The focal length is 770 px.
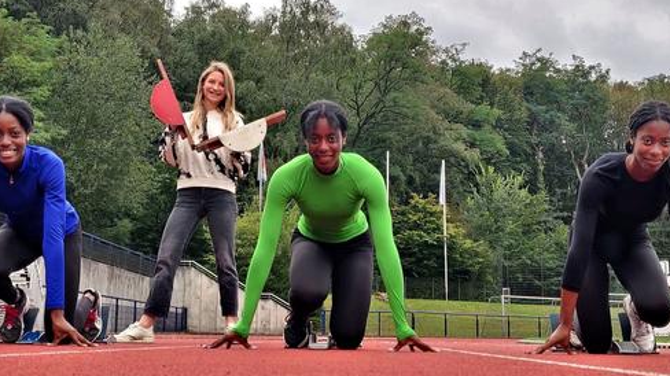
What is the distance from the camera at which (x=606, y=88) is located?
75.4 meters

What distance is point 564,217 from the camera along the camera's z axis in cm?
7192

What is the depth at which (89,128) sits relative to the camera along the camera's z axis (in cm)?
3331

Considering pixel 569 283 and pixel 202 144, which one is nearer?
pixel 569 283

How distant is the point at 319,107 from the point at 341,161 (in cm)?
40

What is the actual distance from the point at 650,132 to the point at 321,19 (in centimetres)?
4770

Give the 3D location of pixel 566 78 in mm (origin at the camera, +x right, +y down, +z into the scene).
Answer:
(22967, -10835, 76394)

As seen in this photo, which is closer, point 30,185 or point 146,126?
point 30,185

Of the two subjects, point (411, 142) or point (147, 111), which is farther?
point (411, 142)

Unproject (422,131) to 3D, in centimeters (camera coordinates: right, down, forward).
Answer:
(621, -406, 5470)

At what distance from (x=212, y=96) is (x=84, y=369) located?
349 centimetres

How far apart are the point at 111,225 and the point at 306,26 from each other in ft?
67.1

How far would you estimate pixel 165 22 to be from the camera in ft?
154

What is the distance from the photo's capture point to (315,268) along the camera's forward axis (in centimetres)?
547

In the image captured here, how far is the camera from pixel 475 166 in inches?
2441

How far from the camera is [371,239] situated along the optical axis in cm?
574

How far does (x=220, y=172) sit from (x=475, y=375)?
353cm

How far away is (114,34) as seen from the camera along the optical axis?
131ft

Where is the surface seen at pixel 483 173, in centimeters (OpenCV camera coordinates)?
(1128, -109, 5812)

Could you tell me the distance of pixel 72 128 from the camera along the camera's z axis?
3296cm

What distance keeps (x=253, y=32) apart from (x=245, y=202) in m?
12.5

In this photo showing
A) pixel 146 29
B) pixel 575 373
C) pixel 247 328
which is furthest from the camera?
pixel 146 29

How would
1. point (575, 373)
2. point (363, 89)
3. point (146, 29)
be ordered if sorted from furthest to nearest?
point (363, 89)
point (146, 29)
point (575, 373)
